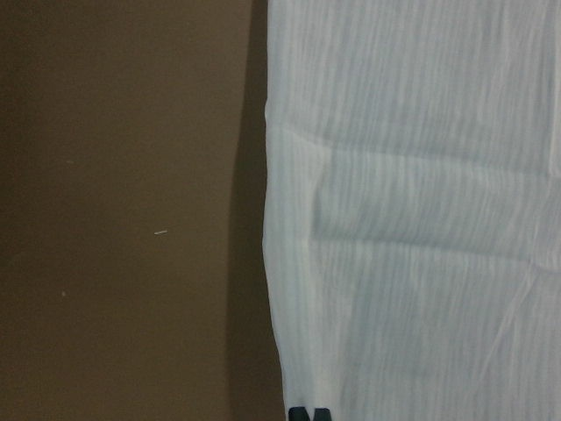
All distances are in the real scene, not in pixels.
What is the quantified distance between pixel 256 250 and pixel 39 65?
114 mm

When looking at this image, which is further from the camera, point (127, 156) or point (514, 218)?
point (514, 218)

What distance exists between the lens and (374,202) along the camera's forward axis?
182 mm

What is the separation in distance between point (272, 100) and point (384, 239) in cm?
7.9

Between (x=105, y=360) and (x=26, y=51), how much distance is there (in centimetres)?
12.7

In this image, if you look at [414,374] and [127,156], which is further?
[414,374]

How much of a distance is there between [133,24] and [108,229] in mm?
85

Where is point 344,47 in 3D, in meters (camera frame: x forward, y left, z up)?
(0.181, -0.028, 0.073)

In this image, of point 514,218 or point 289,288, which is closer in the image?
point 289,288

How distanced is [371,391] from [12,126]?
0.186 meters

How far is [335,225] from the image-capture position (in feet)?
0.587

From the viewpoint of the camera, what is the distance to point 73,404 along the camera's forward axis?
0.162m

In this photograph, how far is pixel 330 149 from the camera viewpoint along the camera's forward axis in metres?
0.180

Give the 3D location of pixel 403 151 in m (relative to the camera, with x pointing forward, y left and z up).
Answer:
(0.186, -0.056, 0.028)

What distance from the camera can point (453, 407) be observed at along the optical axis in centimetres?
19.0

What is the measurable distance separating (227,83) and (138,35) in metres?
0.041

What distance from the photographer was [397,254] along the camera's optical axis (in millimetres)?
185

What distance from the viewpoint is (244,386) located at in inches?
6.83

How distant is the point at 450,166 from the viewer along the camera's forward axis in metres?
0.190

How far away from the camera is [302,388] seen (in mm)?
162

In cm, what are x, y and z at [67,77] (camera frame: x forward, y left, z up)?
(16.2, 8.5, 5.4)
